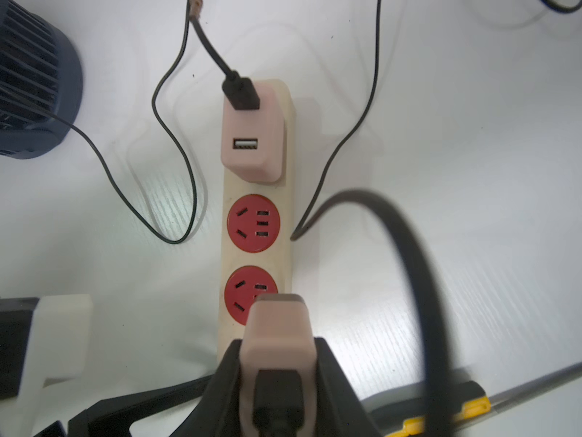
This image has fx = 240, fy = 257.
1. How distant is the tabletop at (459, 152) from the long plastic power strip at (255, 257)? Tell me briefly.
Just about 16.1 centimeters.
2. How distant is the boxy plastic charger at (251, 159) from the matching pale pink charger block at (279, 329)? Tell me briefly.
Just about 8.0 centimeters.
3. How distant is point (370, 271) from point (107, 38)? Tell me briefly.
Just about 33.0 centimeters.
